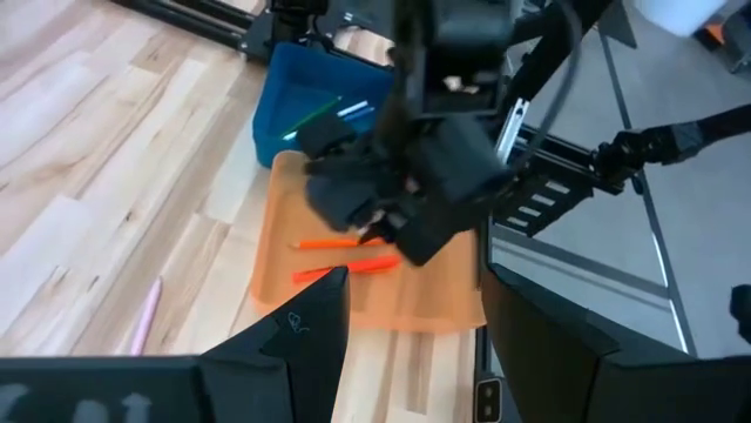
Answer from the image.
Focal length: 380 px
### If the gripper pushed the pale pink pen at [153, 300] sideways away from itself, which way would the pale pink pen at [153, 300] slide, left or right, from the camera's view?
left

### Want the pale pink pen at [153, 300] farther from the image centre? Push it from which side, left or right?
right

